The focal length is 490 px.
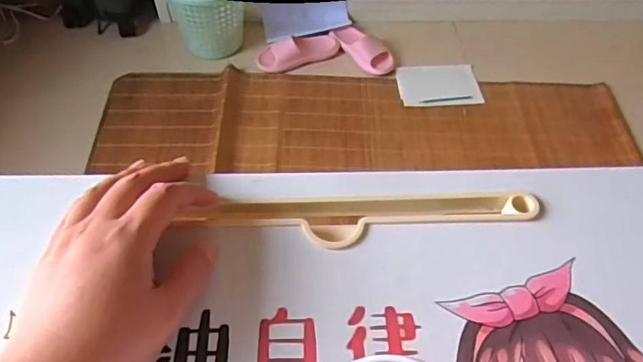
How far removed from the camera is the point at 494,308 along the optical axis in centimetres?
30.9

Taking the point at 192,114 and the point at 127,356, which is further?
the point at 192,114

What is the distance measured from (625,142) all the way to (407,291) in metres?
1.514

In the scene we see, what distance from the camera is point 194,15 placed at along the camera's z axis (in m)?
1.540

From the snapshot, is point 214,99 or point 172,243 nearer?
point 172,243

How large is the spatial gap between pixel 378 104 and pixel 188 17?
66.6 centimetres

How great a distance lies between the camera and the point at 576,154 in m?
1.411

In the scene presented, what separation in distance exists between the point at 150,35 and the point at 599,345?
1810 mm

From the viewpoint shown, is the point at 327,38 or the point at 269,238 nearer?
the point at 269,238

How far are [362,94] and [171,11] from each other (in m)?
0.774

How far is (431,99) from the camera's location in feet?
5.185

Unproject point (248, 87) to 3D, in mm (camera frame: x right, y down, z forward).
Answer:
(-236, -302, 1574)

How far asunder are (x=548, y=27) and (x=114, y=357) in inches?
79.68

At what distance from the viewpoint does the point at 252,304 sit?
0.307 metres

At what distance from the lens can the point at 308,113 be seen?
1536 mm

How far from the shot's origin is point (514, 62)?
1908mm

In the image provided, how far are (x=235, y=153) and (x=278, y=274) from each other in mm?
1117

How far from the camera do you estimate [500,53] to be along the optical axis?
189.4 centimetres

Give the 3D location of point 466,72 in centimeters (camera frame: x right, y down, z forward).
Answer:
(49.7, -37.4, 166.7)

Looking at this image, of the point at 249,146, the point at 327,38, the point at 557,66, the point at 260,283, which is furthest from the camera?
the point at 557,66

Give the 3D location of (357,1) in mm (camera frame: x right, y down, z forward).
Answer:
(128, -647, 1751)

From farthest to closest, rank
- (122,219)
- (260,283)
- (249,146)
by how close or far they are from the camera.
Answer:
(249,146), (260,283), (122,219)

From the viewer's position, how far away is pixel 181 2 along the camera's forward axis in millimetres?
1513
